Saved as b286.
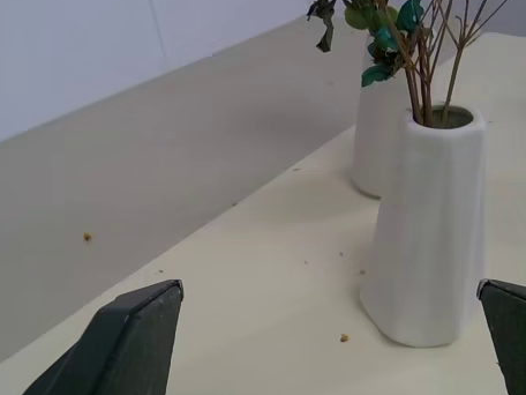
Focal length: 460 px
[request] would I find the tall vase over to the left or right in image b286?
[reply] Right.
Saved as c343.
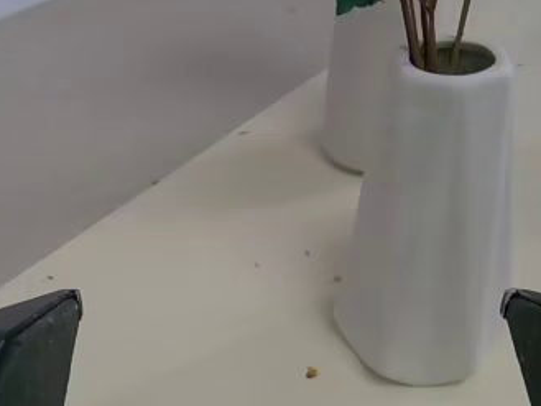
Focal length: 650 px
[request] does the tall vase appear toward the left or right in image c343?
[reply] Right.
